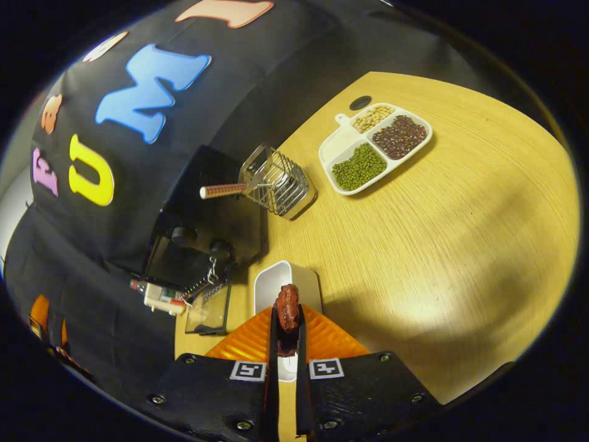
Q1. closer one? pixel column 336, row 135 / pixel column 338, row 250
A1. pixel column 338, row 250

Q2. So how far away from us is pixel column 366, row 341 in this picture? Use centimeters.
A2. 14.2

Q3. Is the gap between the camera and pixel column 362, row 88 smaller than 10 cm? True or false?
A3. False.

Q4. How far from pixel column 336, row 135 is pixel column 338, row 250? Use centimeters.
A4. 20.9

Q5. More than 70 cm between the camera and pixel column 294, row 229? True or false?
A5. False.

Q6. Estimate the distance that separates pixel column 185, row 217 and pixel column 366, row 341. Use centimeters.
A6. 28.0

Q7. What distance separates pixel column 342, row 131 from the camera? Use centimeters.
A7. 28.2

